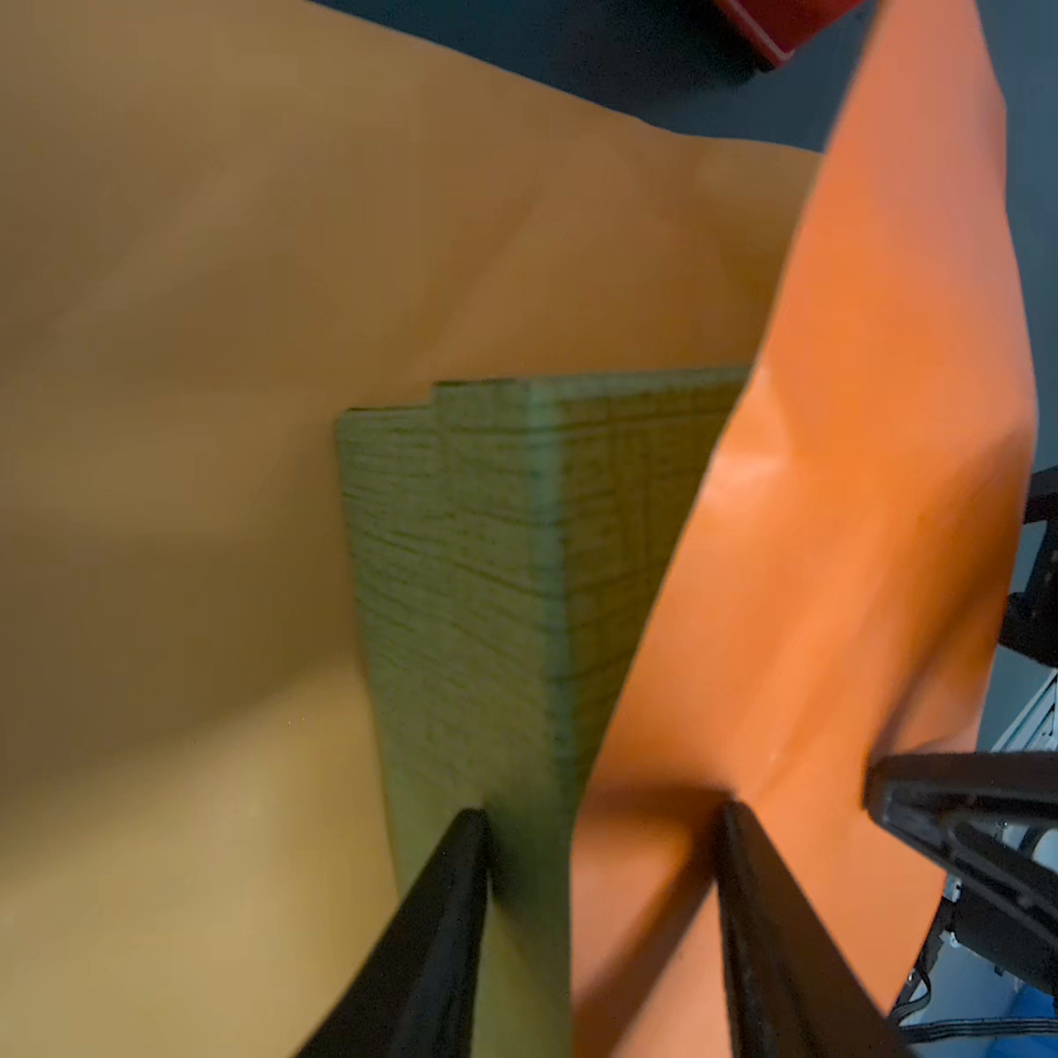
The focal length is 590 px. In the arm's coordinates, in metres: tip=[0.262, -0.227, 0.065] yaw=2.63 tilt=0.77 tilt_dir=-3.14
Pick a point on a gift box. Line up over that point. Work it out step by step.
Gift box: pixel (493, 549)
Where the gripper would land: (595, 853)
Offset right in the picture ≈ -0.019 m
Offset up in the picture ≈ 0.048 m
Picture right, in the arm's axes = (cos(yaw), sin(yaw)) = (cos(2.63), sin(2.63)) = (-0.872, 0.490)
Picture up, in the arm's axes = (-sin(yaw), cos(yaw)) = (-0.490, -0.872)
Move = offset right · picture right + offset up · picture up = -0.019 · (-0.872, 0.490) + 0.048 · (-0.490, -0.872) = (-0.007, -0.051) m
Target = tip + move = (0.262, -0.227) + (-0.007, -0.051) = (0.255, -0.278) m
Distance to move = √((-0.007)² + (-0.051)²) = 0.051 m
Lined up to begin with (within 0.02 m)? 0.051 ≥ 0.02, so no
